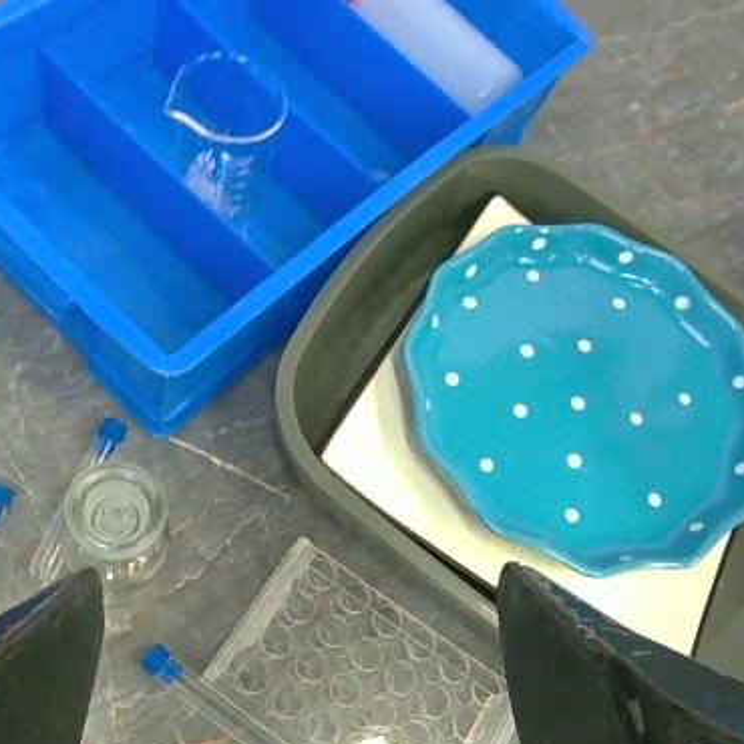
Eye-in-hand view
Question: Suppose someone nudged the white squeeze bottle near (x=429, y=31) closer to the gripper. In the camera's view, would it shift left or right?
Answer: left

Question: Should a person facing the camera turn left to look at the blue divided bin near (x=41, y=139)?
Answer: no

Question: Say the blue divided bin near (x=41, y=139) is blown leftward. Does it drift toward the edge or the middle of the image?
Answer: the edge

